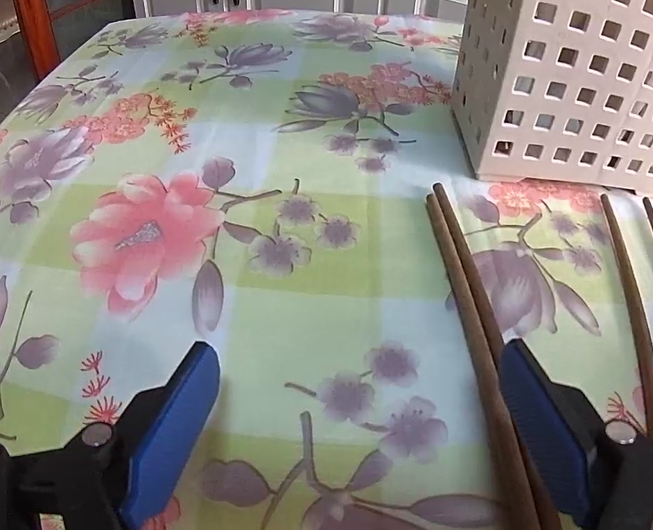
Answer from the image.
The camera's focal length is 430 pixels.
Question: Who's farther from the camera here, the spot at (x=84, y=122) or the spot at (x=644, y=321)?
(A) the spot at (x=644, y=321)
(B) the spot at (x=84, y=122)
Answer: (B) the spot at (x=84, y=122)

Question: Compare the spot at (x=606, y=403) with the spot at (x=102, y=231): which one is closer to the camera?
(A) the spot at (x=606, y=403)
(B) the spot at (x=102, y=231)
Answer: (A) the spot at (x=606, y=403)

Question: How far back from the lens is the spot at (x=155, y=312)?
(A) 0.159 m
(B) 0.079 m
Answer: (A) 0.159 m

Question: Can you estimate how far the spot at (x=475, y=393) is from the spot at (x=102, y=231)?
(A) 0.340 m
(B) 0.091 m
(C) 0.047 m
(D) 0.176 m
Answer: (D) 0.176 m

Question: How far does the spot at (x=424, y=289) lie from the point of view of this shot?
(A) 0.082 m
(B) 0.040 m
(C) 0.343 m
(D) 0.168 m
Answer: (D) 0.168 m

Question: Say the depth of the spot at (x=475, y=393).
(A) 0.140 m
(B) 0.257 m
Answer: (A) 0.140 m

